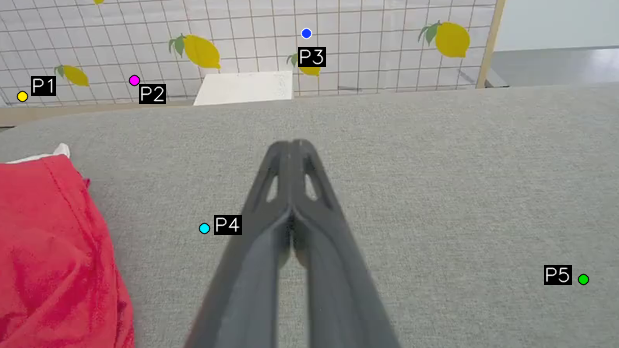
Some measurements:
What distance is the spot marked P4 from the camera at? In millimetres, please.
287

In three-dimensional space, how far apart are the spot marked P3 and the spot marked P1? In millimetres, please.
794

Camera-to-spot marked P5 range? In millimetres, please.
252

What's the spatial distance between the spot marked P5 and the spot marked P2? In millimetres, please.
978

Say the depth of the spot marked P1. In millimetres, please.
963

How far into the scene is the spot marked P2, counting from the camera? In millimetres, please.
945

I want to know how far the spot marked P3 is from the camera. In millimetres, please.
875

